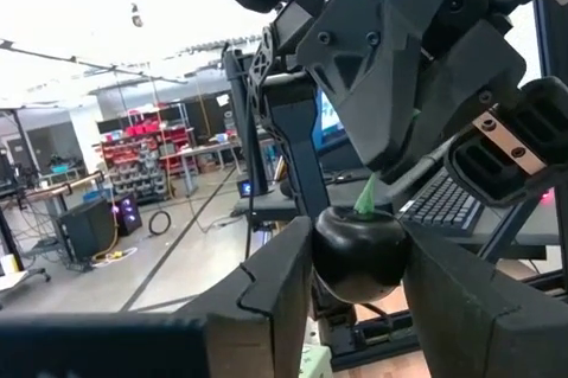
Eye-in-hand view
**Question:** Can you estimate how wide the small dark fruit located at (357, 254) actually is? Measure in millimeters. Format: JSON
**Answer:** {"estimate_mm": 23}

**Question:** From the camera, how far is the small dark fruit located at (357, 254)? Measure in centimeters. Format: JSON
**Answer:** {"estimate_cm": 8.6}

